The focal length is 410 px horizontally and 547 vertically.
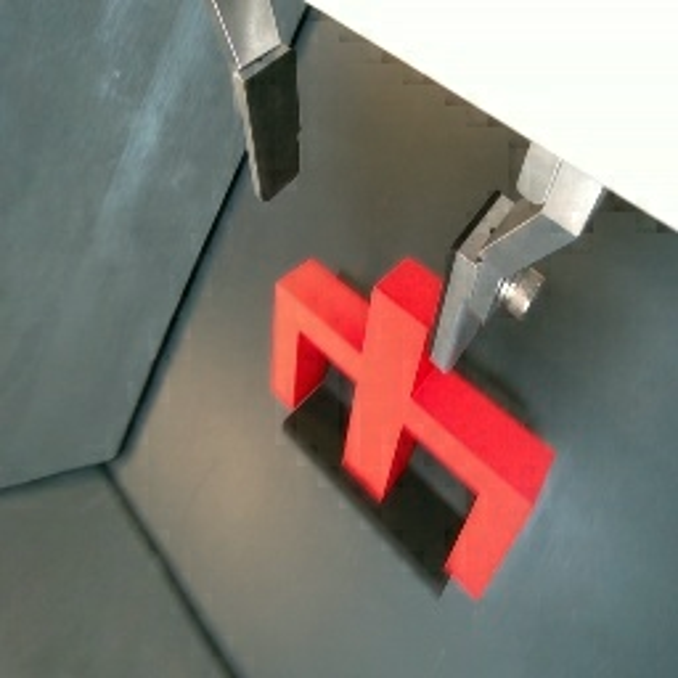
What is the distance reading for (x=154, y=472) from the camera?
356 millimetres

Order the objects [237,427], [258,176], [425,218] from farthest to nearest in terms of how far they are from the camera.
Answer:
[237,427]
[425,218]
[258,176]

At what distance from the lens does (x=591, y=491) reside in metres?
0.22

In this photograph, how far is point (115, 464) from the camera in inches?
14.87

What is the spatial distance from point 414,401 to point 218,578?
211 mm

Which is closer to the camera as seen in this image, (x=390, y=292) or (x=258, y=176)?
(x=258, y=176)

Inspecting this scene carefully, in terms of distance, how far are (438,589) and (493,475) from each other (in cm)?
6.8

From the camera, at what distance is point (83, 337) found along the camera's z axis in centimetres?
34.2

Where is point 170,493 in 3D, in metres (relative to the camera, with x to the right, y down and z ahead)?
(-0.135, 0.098, 0.346)

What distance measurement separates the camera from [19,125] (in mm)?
307

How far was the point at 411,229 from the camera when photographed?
0.925 ft

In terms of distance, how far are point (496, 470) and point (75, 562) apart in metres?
0.33

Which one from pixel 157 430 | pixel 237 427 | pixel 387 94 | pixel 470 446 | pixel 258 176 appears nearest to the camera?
pixel 258 176

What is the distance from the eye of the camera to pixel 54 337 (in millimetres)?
338

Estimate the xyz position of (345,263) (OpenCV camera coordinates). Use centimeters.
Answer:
(1.0, -4.1, 30.0)

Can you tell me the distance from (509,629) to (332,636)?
112 mm

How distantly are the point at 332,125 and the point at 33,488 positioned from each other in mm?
350

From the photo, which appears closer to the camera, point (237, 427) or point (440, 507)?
point (440, 507)

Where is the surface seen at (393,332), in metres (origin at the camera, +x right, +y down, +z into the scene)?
(0.028, -0.002, 0.190)

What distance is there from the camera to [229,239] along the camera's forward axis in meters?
0.35

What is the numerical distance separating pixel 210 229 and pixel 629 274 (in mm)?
296

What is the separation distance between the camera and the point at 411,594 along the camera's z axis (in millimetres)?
257

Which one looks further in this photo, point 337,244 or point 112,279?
point 112,279
